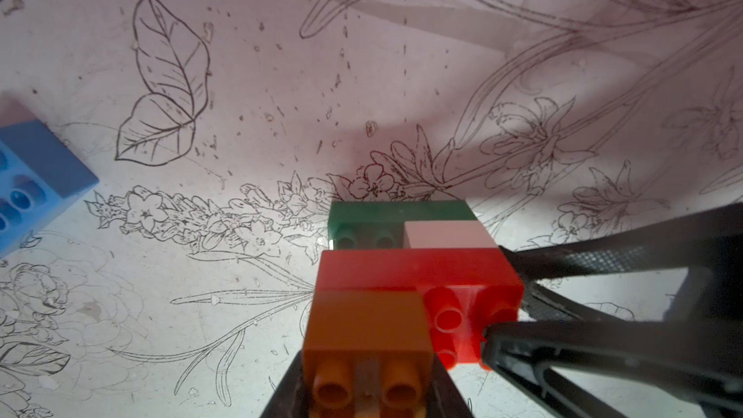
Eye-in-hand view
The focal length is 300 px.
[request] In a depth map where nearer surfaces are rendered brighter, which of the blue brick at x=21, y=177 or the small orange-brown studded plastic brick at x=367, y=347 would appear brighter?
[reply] the small orange-brown studded plastic brick
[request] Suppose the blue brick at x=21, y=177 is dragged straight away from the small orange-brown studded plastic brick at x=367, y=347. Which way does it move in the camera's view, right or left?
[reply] left
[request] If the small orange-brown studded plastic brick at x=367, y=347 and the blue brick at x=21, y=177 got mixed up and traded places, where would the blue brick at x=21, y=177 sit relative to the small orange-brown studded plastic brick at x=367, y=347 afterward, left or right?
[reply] right
